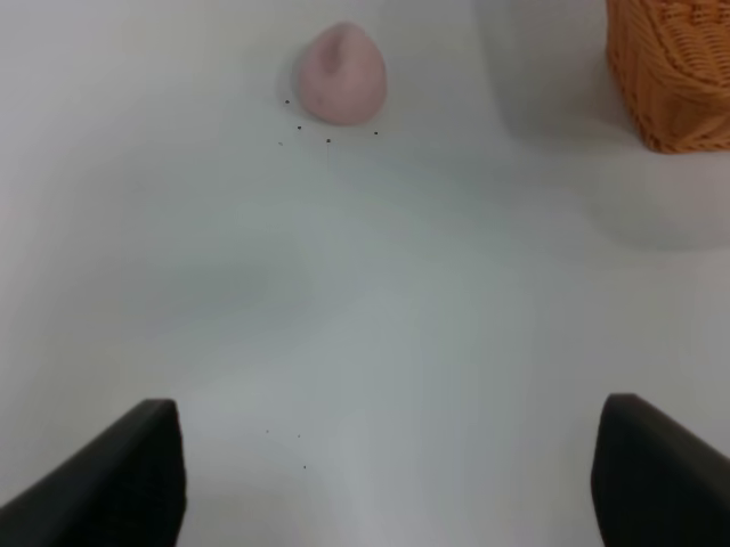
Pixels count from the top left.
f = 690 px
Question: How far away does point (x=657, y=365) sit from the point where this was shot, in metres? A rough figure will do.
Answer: Point (x=657, y=365) sits about 0.40 m away.

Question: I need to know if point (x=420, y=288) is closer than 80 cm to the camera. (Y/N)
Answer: Y

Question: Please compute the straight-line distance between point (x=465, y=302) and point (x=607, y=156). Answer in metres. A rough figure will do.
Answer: Close to 0.16 m.

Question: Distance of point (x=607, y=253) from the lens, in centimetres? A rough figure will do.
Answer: Roughly 44 cm from the viewpoint.

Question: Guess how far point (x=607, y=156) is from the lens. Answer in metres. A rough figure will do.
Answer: Point (x=607, y=156) sits about 0.48 m away.

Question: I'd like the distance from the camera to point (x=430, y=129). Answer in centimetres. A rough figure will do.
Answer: It's roughly 49 cm from the lens.

